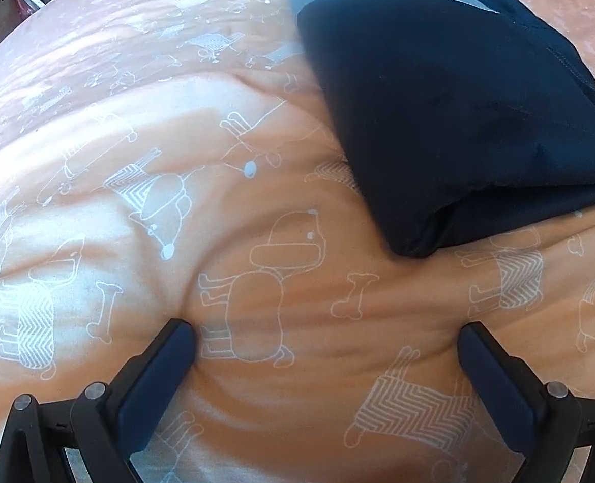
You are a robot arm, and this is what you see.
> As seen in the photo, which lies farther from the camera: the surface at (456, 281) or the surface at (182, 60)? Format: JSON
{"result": "surface at (182, 60)"}
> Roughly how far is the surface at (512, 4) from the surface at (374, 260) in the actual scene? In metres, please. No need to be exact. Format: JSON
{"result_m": 0.32}
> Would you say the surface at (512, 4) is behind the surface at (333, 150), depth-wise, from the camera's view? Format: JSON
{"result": true}
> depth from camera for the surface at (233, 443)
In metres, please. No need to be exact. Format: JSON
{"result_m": 0.09}
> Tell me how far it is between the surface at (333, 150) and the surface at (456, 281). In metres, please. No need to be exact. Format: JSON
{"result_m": 0.08}
